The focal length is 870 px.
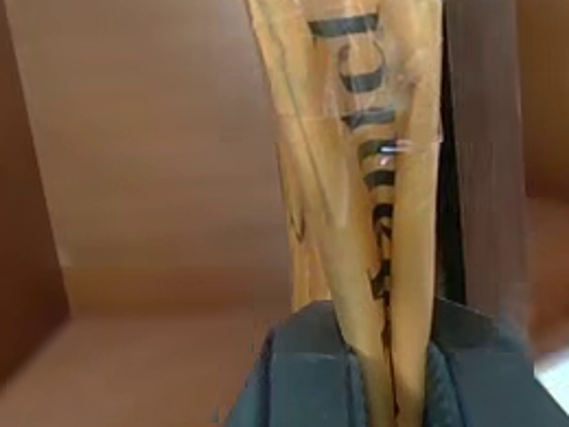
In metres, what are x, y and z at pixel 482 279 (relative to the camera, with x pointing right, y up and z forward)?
(0.024, -0.008, 0.105)

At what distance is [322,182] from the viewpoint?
3.15 inches

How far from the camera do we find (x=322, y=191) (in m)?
0.080

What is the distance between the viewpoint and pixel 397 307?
0.080m

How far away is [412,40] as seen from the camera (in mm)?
80

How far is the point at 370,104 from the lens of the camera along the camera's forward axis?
8.0 cm

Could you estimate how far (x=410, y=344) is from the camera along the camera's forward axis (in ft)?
0.261

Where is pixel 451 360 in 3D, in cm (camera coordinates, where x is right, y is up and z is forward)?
(1.5, -1.3, 7.7)

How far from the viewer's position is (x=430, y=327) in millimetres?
81

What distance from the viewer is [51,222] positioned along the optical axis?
283 millimetres

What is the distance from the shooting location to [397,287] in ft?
0.262

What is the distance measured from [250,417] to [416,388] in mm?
17

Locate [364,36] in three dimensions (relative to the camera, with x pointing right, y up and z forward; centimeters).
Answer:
(0.7, 1.6, 8.0)

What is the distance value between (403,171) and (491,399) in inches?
0.86
